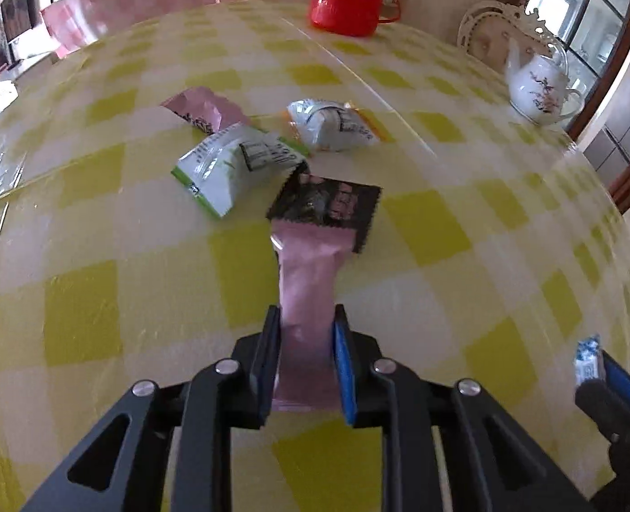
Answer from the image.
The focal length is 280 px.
please estimate depth for the point at (x=504, y=84)
Tell me briefly.
Answer: Close to 0.497 m.
I'd like the distance from the camera to the point at (x=353, y=392). Answer in a sentence.
Answer: The depth is 0.071 m.
Give me the range from the camera to the point at (x=394, y=185). Answer in a sentence.
Answer: That's 0.198 m.
Which is nearer to the camera, would you say: the point at (x=292, y=256) or the white-and-green packet at (x=231, y=166)? Answer in a sentence.
Answer: That's the point at (x=292, y=256).
Ranking the mauve packet at (x=204, y=109) and the yellow-checked tablecloth at (x=82, y=301) by distance from the camera, which comes out farther? Answer in a sentence.
Answer: That's the mauve packet.
Is the point at (x=170, y=172) or is the long pink snack packet at (x=308, y=292) the farther one from the camera? Tell me briefly.
Answer: The point at (x=170, y=172), I'd say.
whats closer to the camera the point at (x=192, y=29) or the point at (x=455, y=256)
Answer in a sentence.
Answer: It's the point at (x=455, y=256).
